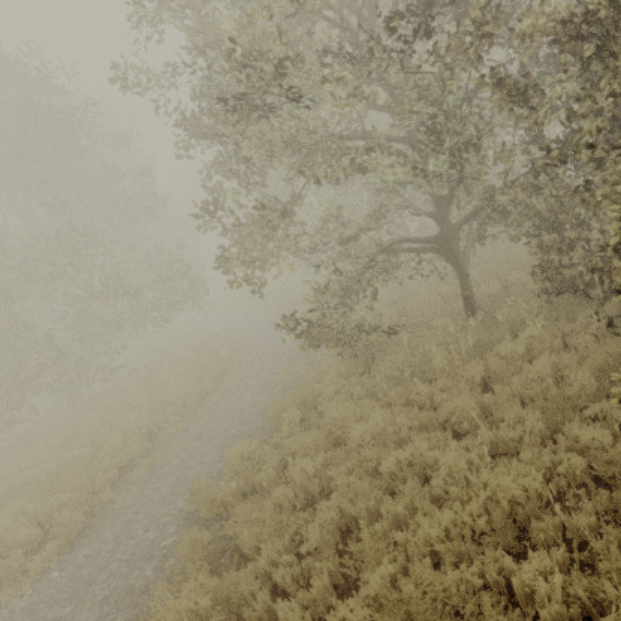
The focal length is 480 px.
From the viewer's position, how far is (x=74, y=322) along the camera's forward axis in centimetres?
1901

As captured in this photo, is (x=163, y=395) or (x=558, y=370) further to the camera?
(x=163, y=395)

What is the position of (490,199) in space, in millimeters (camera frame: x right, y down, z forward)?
(3812, -2338, 9598)

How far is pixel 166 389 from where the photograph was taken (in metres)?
15.3

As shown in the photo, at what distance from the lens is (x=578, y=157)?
4094mm

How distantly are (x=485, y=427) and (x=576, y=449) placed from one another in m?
1.44

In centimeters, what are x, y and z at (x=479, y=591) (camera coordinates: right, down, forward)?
(171, 278, 483)

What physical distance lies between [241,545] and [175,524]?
225cm

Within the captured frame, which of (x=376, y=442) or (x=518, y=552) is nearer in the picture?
(x=518, y=552)

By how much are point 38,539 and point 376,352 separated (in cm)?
772

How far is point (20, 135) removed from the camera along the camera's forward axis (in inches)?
673

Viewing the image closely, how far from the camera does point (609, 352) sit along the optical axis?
6.71m

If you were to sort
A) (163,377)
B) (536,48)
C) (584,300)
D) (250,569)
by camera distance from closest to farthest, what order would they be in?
(536,48), (250,569), (584,300), (163,377)

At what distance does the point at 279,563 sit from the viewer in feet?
20.6

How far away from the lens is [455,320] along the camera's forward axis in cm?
1036

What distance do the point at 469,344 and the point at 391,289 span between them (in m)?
7.77

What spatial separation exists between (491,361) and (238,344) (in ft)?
41.6

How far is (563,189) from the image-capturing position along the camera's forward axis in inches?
342

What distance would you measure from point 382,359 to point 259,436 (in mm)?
3088

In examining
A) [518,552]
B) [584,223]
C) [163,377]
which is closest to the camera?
[518,552]

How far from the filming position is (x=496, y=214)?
9.33 m

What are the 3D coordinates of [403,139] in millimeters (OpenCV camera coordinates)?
(2047, -3712, 9980)

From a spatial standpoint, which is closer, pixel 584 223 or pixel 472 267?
pixel 584 223
